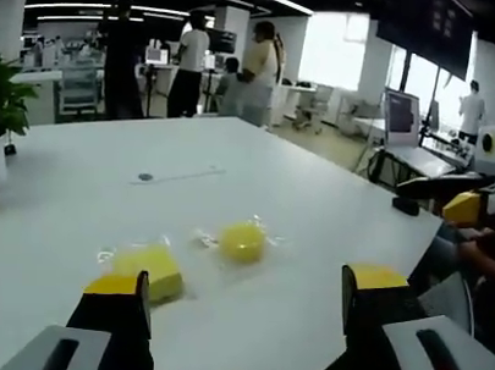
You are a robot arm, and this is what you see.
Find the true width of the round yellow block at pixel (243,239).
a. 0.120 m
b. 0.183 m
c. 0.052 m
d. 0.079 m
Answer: d
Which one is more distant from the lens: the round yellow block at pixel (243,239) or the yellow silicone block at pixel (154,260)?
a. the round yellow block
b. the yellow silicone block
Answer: a
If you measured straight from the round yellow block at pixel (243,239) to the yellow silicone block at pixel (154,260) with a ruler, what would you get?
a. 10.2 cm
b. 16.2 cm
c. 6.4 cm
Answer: b
